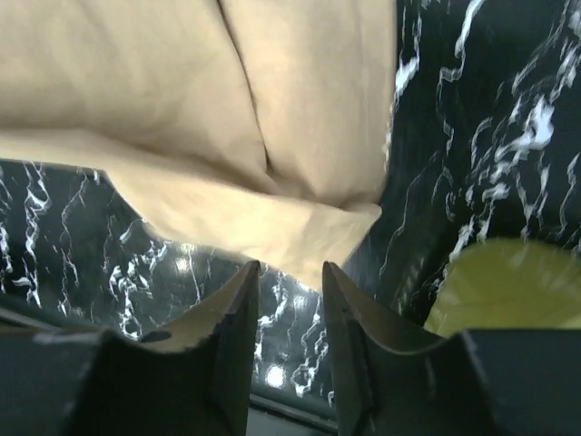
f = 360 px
Of the two, the spot at (206, 131) and the spot at (18, 248), which one is farther back? Return JSON.
Answer:
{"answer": "spot at (18, 248)"}
Checking: how far is the spot at (16, 219) from my camera right now? Measure in mm. Return JSON.
Answer:
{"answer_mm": 398}
Which is the more faraway one, the spot at (418, 184) or the spot at (132, 381)? Return JSON.
Answer:
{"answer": "spot at (418, 184)"}
Depth to the spot at (375, 113), please. Measure in mm. Return JSON.
Answer:
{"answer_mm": 310}
Camera distance of the spot at (211, 36)? Measure in mm. Return JSON.
Answer:
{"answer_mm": 264}
How far is the spot at (132, 381) from the spot at (211, 36)? Measure in mm. Return JSON.
Answer:
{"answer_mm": 275}
